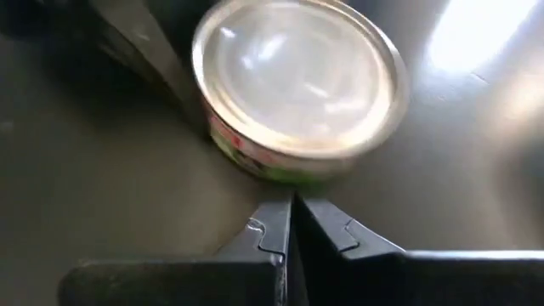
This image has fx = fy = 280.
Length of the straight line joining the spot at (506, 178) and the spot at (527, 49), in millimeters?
117

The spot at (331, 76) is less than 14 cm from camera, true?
Yes

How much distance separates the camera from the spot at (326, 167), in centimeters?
10.3

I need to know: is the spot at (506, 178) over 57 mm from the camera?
Yes

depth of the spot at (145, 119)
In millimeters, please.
125

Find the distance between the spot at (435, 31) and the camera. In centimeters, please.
18.8

